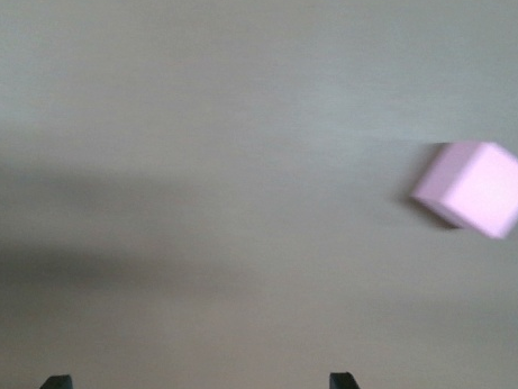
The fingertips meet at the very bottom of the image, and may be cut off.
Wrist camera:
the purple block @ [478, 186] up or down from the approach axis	up
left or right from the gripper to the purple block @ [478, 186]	right
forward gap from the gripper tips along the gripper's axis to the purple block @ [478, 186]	19.9 centimeters
